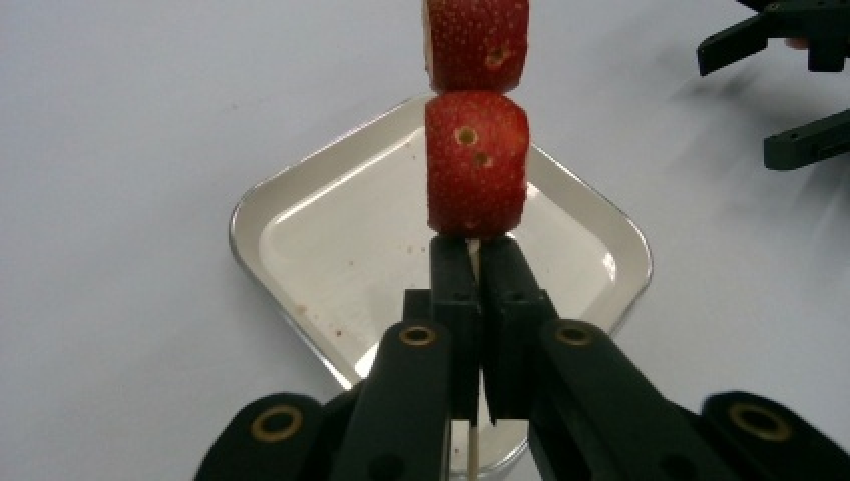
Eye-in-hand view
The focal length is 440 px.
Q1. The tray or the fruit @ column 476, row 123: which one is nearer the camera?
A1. the fruit

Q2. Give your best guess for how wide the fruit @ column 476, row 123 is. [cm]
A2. ~1.9 centimeters

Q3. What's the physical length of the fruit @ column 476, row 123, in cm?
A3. ~2.9 centimeters

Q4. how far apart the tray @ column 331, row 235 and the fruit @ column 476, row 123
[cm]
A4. ~13.2 centimeters

